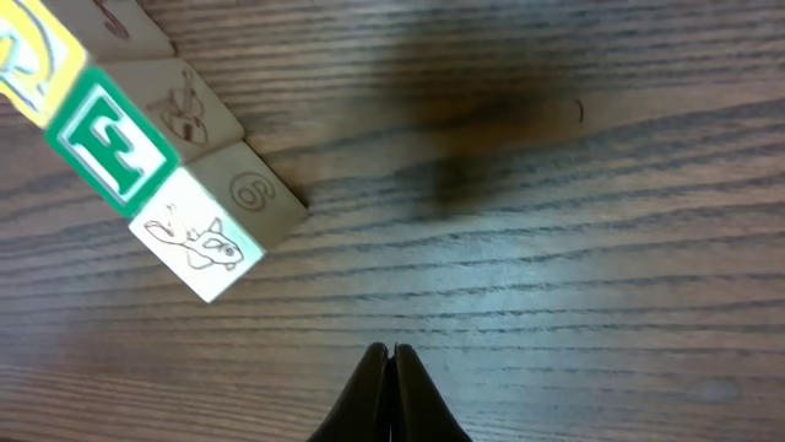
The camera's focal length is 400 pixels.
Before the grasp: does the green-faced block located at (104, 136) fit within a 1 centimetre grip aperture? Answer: No.
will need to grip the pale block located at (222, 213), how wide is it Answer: Roughly 3.7 centimetres.
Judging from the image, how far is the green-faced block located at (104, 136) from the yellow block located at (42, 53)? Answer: Roughly 2.1 centimetres.
